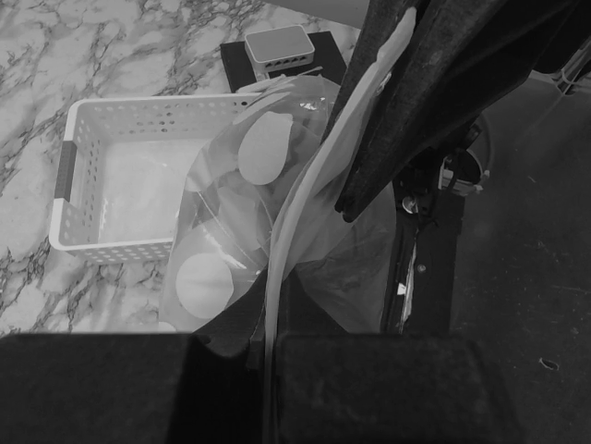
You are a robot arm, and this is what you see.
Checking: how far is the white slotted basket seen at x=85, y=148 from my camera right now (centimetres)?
47.1

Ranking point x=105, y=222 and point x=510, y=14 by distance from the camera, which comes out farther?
point x=105, y=222

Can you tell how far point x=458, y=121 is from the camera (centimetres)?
10.5

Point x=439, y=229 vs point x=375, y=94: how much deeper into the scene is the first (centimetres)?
45.0

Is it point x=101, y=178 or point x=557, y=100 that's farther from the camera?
point x=557, y=100

